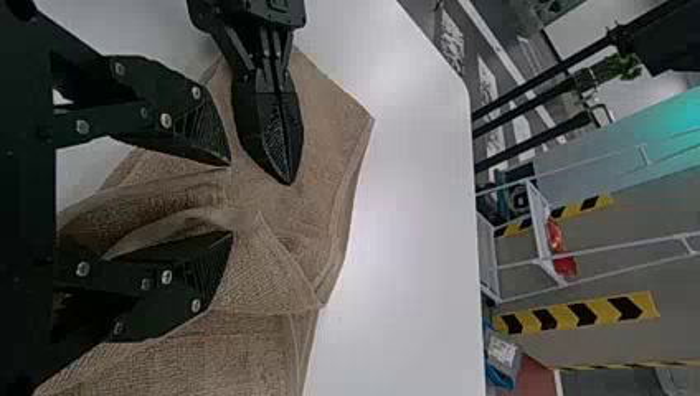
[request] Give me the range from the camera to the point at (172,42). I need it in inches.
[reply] roughly 11.5 in
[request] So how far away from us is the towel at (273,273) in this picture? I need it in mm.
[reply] roughly 250 mm
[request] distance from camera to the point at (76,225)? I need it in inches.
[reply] roughly 7.3 in
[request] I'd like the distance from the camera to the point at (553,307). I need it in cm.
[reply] roughly 192.2 cm
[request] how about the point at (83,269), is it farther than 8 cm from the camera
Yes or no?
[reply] yes
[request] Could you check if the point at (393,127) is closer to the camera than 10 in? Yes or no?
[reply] no
